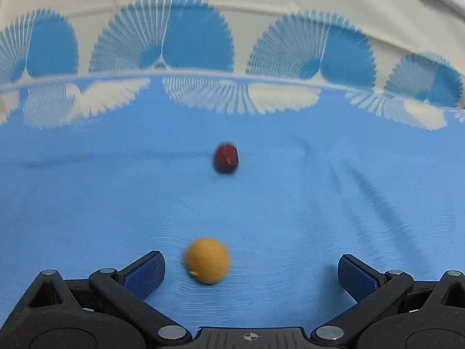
Would you mind estimating how wide the small red fruit at pixel (227, 154) is? Measure in cm. Tell me briefly.
2.2 cm, roughly.
Now determine: the yellow fruit at pixel (207, 258) or the small red fruit at pixel (227, 154), which is farther from the camera? Tell me briefly.
The small red fruit is the farther one.
